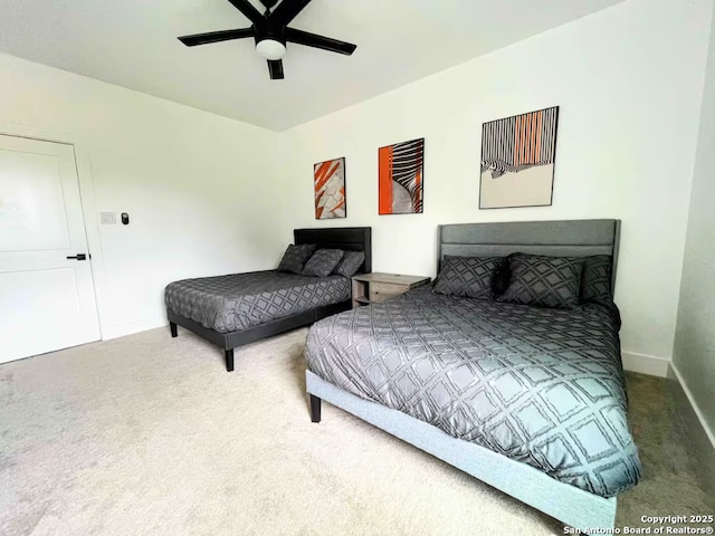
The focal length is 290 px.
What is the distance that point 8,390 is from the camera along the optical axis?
2219 millimetres

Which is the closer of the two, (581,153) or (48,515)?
(48,515)

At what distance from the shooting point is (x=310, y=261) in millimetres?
3734

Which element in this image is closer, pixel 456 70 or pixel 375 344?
pixel 375 344

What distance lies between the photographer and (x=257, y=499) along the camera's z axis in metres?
1.29

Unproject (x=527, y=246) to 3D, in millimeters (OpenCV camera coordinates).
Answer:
(1478, -189, 2535)

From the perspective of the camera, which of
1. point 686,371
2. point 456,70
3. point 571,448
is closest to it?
point 571,448

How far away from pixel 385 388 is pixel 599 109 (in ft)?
8.53

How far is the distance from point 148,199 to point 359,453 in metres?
3.58

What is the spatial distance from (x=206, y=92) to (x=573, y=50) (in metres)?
3.55

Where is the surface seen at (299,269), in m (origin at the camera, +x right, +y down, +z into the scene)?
(-0.75, 0.02, 3.83)

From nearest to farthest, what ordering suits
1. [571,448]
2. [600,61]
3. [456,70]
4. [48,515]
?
1. [571,448]
2. [48,515]
3. [600,61]
4. [456,70]

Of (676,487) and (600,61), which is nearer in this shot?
(676,487)

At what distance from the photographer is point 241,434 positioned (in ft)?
5.59

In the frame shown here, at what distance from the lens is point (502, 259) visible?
8.28 ft

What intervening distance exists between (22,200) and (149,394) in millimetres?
2310

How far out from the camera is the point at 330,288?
3.25 metres

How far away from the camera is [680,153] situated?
1994 mm

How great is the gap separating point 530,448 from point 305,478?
39.5 inches

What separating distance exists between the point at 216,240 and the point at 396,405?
3.61 meters

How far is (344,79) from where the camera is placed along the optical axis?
3.05m

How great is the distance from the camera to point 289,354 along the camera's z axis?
2748 millimetres

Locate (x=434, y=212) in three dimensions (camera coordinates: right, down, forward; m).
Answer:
(0.83, -0.60, 3.16)
